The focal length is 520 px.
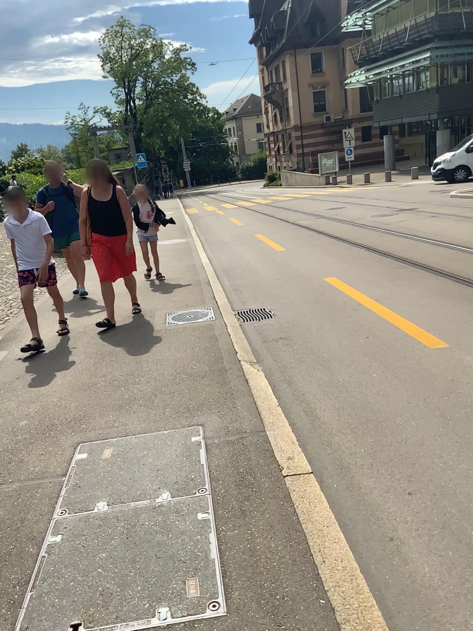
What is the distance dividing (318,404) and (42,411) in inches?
71.8

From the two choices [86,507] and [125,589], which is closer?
[125,589]

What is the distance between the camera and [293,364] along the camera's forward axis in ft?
13.4

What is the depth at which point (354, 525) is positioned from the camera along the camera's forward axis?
226 cm

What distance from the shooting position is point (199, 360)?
165 inches

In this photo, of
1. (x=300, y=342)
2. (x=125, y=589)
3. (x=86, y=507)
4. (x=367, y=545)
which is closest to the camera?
(x=125, y=589)

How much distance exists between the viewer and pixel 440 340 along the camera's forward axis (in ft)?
13.9

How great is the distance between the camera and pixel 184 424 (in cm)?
316

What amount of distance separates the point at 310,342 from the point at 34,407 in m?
2.26

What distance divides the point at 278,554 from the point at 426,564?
0.57 metres

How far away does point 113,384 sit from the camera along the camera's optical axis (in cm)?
383

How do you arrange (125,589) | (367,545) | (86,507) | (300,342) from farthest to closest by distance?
(300,342) → (86,507) → (367,545) → (125,589)

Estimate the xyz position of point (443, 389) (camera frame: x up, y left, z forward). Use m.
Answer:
(-0.52, -1.34, 3.37)

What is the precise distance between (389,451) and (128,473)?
54.0 inches

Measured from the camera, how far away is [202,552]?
208 centimetres

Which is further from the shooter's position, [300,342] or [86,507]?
[300,342]

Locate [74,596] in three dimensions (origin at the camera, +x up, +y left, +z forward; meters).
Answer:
(-1.05, 0.59, 1.90)

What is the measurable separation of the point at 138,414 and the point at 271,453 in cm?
101

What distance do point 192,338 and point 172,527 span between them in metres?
2.61

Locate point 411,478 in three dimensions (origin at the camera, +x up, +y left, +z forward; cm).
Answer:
(-82, -85, 253)

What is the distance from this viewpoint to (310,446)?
9.59 ft

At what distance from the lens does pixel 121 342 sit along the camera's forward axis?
4.76 m
